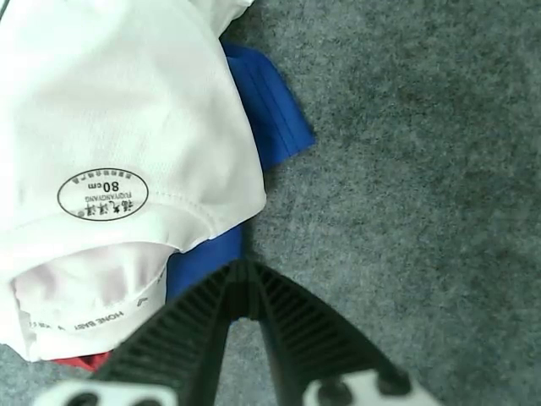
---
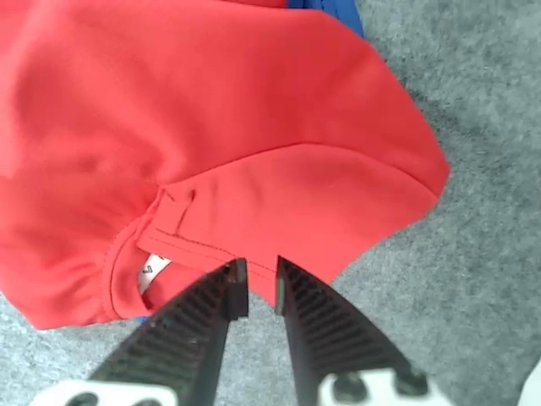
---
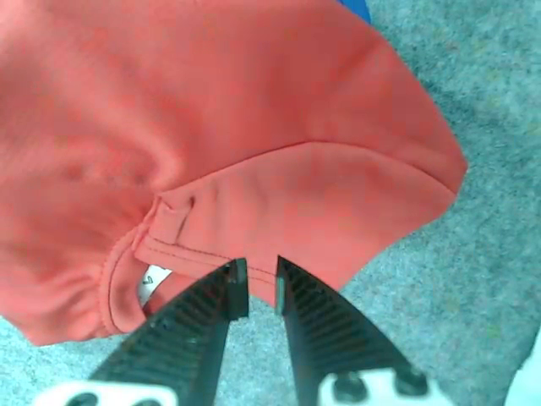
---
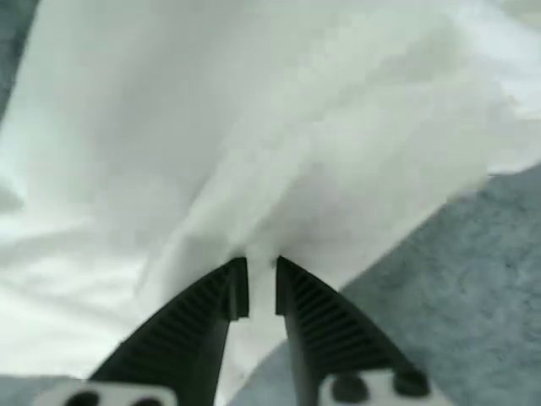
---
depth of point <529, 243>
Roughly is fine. about 148 millimetres
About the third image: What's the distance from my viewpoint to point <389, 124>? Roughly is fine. about 152 millimetres
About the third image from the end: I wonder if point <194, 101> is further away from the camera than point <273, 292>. no
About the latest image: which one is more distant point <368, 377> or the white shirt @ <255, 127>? the white shirt @ <255, 127>
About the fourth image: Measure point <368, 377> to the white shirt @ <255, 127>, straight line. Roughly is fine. about 73 millimetres
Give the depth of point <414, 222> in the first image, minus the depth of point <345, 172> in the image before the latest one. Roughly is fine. 77 millimetres
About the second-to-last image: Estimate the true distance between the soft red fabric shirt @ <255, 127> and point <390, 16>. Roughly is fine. about 84 millimetres
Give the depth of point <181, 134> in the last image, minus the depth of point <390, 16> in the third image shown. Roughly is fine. -45 millimetres
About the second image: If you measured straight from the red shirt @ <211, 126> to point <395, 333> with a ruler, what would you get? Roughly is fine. about 162 millimetres
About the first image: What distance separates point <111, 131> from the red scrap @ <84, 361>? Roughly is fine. about 131 millimetres
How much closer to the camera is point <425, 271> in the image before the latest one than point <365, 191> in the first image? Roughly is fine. 36 millimetres
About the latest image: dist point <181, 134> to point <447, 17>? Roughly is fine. about 80 millimetres
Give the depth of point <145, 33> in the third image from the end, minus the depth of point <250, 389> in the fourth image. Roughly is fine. -82 millimetres
